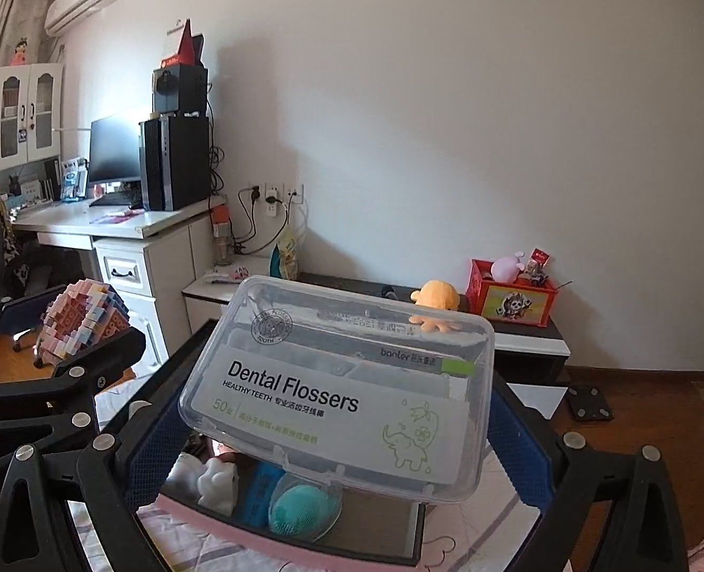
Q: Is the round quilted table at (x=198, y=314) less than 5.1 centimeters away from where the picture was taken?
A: not found
